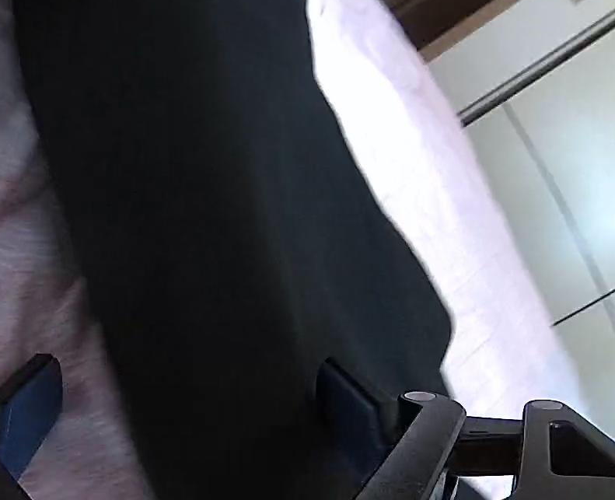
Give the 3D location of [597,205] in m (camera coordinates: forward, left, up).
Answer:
(2.078, -1.144, 0.160)

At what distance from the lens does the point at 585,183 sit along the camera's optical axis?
2.093 meters

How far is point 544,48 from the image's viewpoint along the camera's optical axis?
207.8 cm

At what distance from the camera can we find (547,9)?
2.040 meters

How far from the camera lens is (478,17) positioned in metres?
2.156

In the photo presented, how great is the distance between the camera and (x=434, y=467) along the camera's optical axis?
7.5cm

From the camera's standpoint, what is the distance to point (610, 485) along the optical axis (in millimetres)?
65

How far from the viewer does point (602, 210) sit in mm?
2072

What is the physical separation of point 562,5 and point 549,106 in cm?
40.8

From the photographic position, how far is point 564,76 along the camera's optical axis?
2.083 metres

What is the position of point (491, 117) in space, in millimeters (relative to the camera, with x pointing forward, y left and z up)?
(2223, -753, 516)

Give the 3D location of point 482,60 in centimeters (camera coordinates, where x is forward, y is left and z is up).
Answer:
(218.2, -72.3, 74.1)

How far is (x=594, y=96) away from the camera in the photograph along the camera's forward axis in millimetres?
2042
